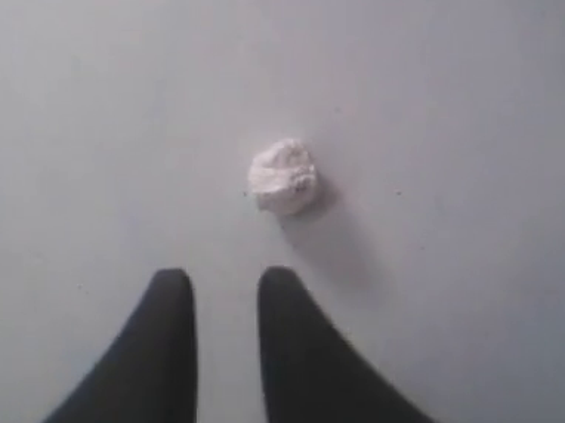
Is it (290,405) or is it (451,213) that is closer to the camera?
(290,405)

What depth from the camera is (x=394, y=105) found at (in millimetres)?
210

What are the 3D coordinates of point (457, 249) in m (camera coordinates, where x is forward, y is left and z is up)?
(0.207, -0.047, -0.010)

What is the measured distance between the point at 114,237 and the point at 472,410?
107 millimetres

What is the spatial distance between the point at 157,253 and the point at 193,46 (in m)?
0.062

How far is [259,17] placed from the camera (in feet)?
0.695

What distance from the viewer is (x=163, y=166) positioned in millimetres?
208

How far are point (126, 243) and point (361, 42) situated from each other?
0.089m

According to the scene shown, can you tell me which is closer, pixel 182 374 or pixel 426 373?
pixel 182 374

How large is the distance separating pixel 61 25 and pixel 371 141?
9.8 cm

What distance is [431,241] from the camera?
0.678 ft

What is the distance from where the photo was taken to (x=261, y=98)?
210 millimetres

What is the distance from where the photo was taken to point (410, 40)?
21.1 cm

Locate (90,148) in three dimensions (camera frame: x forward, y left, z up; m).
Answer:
(0.208, 0.056, 0.018)

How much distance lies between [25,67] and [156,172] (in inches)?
2.02

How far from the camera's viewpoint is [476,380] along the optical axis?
0.670 ft

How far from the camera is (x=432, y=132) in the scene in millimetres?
209

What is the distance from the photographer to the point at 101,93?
0.210m

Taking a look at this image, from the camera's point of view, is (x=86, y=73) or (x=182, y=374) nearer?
(x=182, y=374)

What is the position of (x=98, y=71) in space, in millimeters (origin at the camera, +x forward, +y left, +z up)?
(210, 54, 41)

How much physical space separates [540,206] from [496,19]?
54mm
